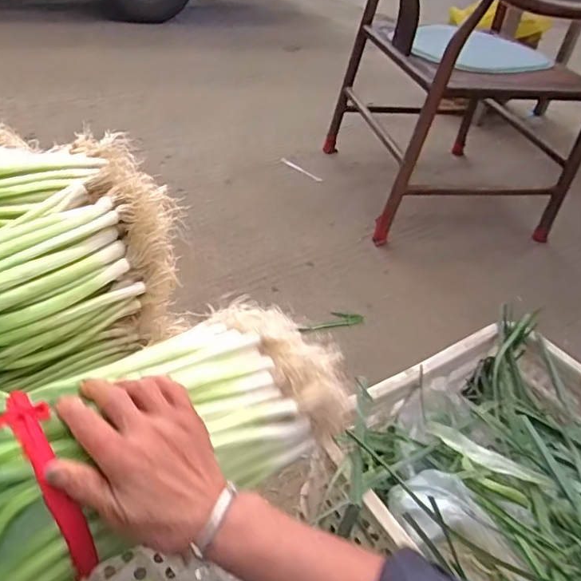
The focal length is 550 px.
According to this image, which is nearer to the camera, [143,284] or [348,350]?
[143,284]

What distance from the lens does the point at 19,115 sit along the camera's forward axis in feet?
6.27

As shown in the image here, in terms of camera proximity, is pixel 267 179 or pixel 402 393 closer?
pixel 402 393

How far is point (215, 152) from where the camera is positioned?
1885mm

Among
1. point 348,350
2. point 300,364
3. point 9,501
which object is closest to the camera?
point 9,501

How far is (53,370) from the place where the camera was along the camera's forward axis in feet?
1.89

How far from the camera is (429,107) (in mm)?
1402

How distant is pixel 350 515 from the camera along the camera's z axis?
0.68 m

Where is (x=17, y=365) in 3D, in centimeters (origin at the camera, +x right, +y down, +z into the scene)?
(-27.4, 7.5, 52.7)

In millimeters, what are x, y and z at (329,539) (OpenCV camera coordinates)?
(23, 160, 362)

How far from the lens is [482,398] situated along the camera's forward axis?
2.830ft

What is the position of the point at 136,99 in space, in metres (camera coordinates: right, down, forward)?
(-0.593, -0.733, 2.021)

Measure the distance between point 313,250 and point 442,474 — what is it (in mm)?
895

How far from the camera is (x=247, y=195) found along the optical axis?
1.69 m

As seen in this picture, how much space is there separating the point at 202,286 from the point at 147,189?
786mm

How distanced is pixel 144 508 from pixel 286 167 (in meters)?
1.61

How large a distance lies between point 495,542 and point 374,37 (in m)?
1.50

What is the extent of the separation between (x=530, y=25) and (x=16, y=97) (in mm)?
2124

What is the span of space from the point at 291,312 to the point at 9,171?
817 mm

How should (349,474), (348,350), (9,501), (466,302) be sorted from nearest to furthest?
(9,501) < (349,474) < (348,350) < (466,302)

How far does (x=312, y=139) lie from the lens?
2058 mm

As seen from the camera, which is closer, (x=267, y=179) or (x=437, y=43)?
(x=437, y=43)

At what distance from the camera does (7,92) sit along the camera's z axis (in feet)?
6.46
